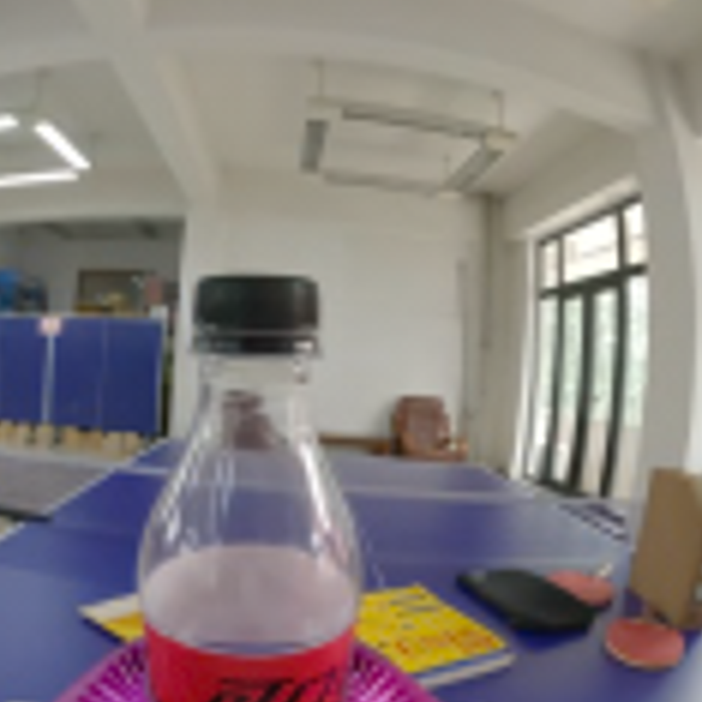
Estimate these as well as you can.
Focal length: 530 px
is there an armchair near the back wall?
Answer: yes, there's a brown one back there.
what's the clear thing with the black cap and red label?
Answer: a plastic bottle
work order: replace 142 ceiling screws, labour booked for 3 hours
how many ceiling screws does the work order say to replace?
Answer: 142 screws
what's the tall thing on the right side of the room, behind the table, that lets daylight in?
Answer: glass doors with dark frames
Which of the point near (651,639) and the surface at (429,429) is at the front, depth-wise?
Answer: The point near (651,639)
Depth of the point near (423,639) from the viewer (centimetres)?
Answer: 65 cm
